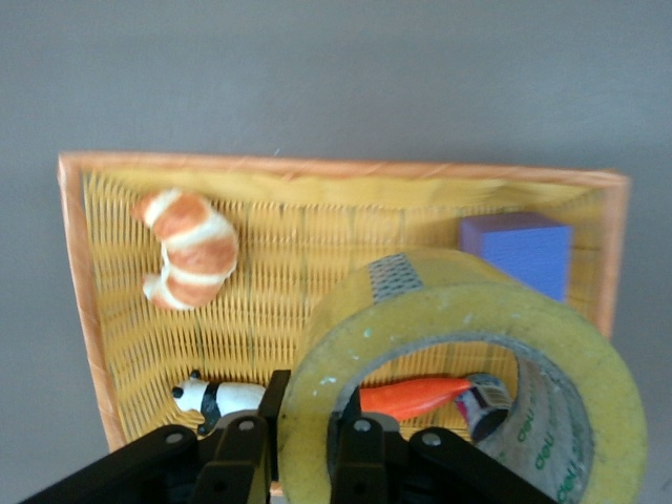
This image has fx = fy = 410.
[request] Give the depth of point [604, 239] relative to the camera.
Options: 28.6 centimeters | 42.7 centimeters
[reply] 28.6 centimeters
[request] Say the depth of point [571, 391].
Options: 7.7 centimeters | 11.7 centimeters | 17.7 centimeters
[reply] 11.7 centimeters
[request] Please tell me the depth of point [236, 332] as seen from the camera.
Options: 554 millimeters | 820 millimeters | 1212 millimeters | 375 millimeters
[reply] 375 millimeters
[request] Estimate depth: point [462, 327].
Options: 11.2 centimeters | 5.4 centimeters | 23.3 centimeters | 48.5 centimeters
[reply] 11.2 centimeters
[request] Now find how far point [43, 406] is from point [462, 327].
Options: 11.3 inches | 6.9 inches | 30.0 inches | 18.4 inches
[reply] 18.4 inches
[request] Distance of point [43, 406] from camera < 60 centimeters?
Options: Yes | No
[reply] Yes
